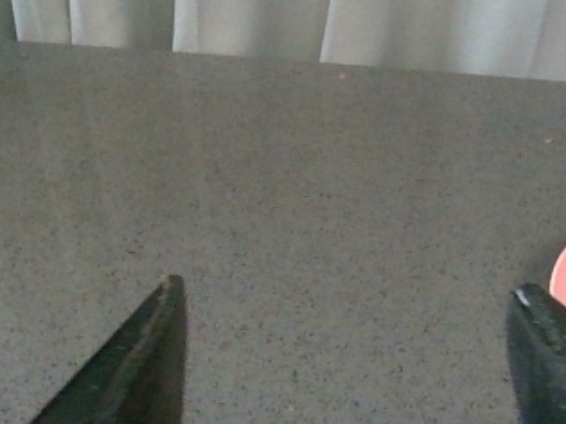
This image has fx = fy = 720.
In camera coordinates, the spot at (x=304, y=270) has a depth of 47.2 cm.
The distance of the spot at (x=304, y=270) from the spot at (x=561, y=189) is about 22.1 cm.
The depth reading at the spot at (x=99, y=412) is 7.4 cm.
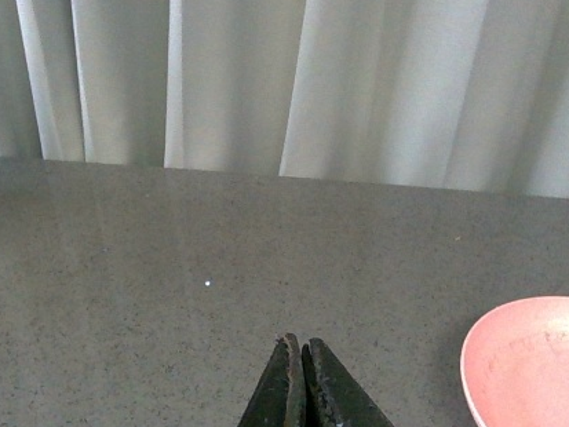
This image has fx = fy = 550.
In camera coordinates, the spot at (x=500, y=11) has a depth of 60.4 cm.
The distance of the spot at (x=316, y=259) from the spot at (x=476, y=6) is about 31.3 cm.
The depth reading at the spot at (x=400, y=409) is 39.4 cm.
